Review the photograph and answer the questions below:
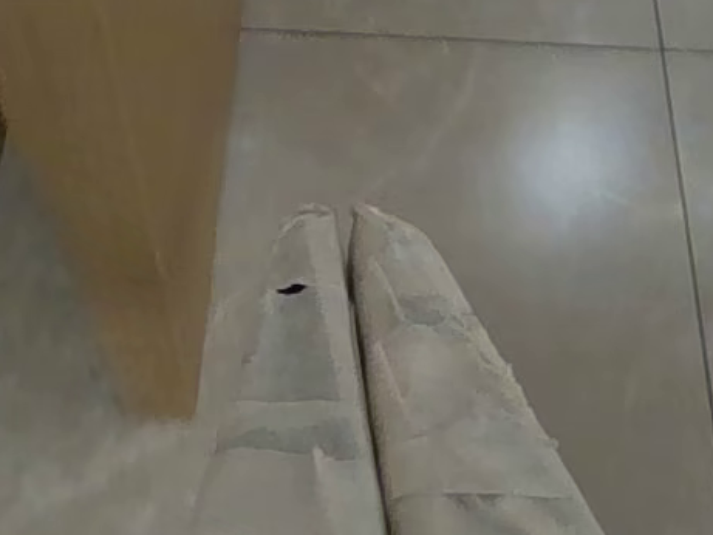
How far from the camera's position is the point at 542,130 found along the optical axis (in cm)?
93.2

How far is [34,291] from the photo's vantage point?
81.5 centimetres

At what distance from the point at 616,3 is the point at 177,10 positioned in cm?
58.9

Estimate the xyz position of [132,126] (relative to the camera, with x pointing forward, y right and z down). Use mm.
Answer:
(450, -102, -63)

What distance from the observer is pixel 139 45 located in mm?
454

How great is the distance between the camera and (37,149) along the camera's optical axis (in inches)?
17.70

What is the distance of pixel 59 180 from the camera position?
47.3 centimetres

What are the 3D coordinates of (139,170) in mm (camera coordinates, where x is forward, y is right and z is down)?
(477, -104, -46)

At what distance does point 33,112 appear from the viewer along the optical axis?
42.7cm

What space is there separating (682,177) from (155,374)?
50.1 cm

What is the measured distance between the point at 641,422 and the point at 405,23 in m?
0.435

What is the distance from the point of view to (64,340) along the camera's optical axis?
0.795 meters

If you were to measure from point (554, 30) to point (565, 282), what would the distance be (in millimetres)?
276

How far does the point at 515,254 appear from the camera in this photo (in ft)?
2.839

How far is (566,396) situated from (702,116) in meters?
0.315

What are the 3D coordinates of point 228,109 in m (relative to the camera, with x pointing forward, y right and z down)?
(0.857, -0.111, -0.134)

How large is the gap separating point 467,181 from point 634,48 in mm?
228

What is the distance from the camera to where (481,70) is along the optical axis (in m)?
0.963
